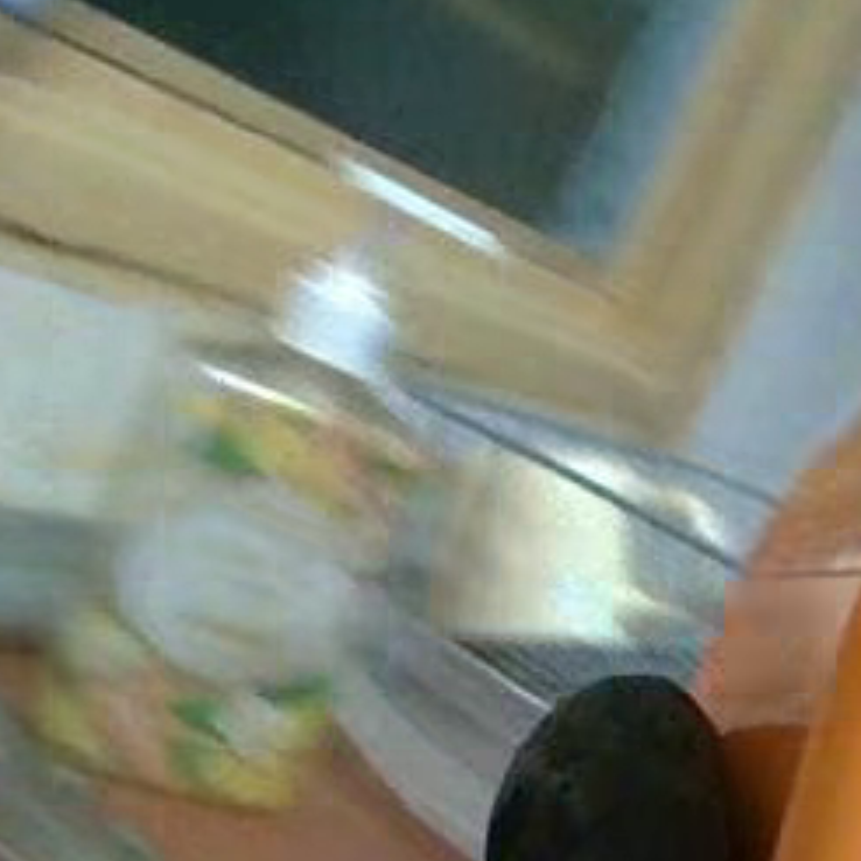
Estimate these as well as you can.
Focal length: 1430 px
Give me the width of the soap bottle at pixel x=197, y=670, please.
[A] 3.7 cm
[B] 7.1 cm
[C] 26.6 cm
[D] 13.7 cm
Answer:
B
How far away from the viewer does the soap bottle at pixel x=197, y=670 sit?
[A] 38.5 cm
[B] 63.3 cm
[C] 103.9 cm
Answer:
A
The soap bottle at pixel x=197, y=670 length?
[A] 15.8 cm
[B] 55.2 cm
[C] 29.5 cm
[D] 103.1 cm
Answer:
A
